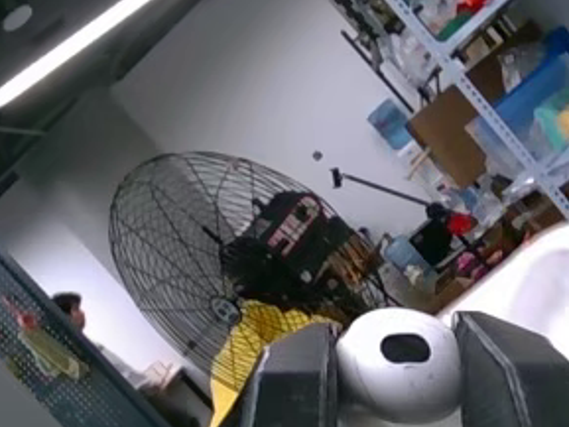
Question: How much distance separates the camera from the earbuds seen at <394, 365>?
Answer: Somewhere near 95 mm.

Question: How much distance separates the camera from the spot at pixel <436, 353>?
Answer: Somewhere near 96 mm.

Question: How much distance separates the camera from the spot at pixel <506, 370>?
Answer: Somewhere near 76 mm.

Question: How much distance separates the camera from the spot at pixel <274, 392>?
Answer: Somewhere near 75 mm.

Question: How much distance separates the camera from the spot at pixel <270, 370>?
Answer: Somewhere near 79 mm.

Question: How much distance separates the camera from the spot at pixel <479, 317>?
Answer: Somewhere near 97 mm.

